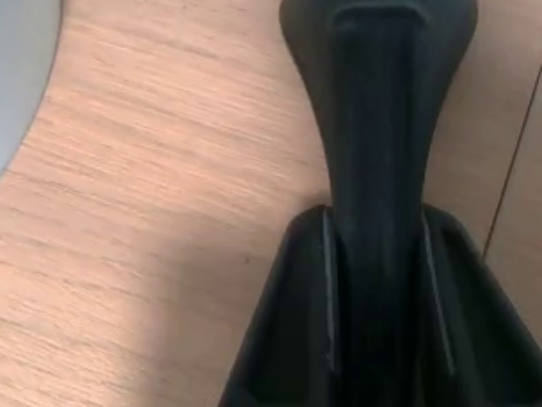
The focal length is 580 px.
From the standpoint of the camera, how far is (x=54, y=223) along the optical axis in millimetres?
143

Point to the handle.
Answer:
(375, 31)

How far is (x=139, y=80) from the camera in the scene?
15.3 cm

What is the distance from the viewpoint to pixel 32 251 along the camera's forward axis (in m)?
0.14

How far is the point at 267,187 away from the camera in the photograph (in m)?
0.14

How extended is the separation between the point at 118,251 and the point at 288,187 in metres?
0.04

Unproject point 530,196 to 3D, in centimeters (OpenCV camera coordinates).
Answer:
(6.0, -0.2, 12.9)

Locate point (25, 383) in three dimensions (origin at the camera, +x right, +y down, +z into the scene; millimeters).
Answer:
(-54, 40, 132)

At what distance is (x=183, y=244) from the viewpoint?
0.14m

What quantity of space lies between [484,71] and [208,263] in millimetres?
83

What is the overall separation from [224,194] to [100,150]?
0.03m

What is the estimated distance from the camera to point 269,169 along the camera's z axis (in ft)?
0.46

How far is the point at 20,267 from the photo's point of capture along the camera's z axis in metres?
0.14

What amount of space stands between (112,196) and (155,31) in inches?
1.80

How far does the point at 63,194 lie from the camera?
14.5 centimetres
